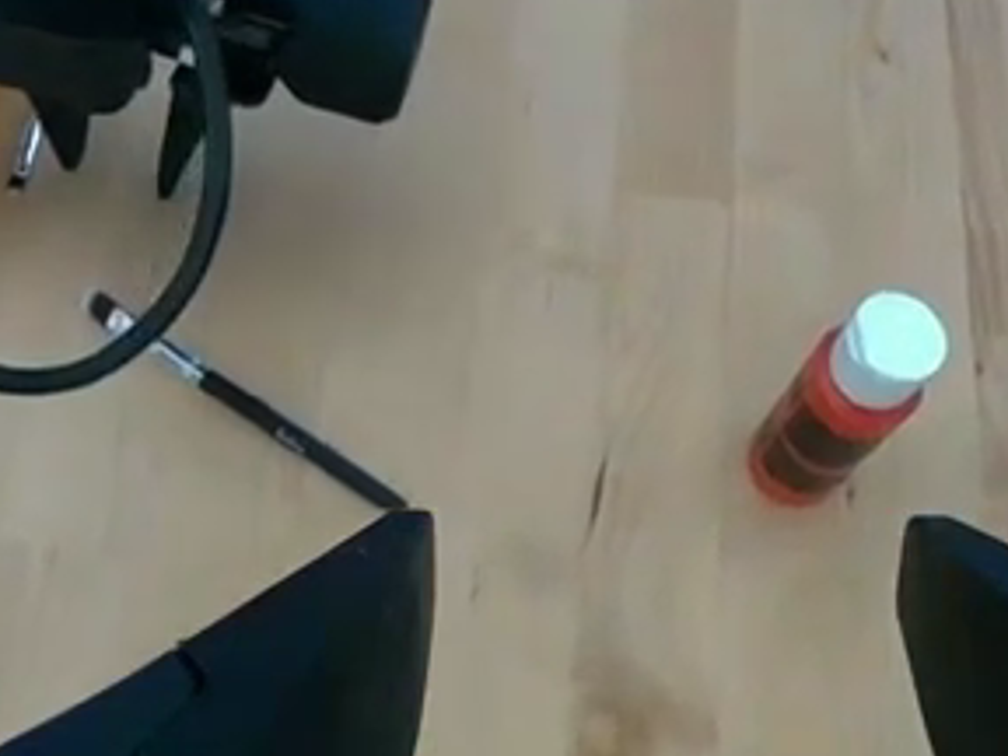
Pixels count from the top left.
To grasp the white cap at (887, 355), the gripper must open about 3.2 centimetres.
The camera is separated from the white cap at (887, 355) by 30.6 centimetres.
